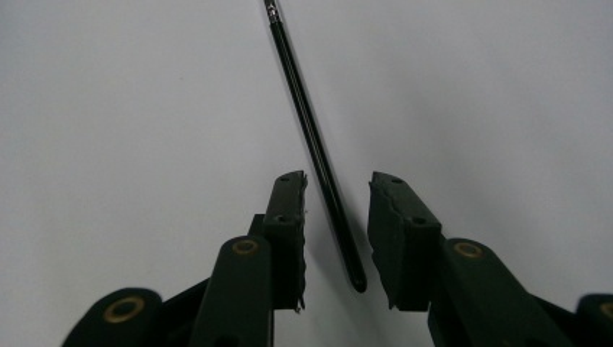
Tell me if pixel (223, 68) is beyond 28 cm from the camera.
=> No
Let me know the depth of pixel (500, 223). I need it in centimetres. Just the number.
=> 11.9
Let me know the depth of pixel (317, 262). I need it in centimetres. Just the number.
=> 11.8
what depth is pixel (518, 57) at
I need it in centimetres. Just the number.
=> 13.5
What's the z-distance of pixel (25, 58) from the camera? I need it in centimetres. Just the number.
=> 14.2
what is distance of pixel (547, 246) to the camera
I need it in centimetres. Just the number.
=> 11.6
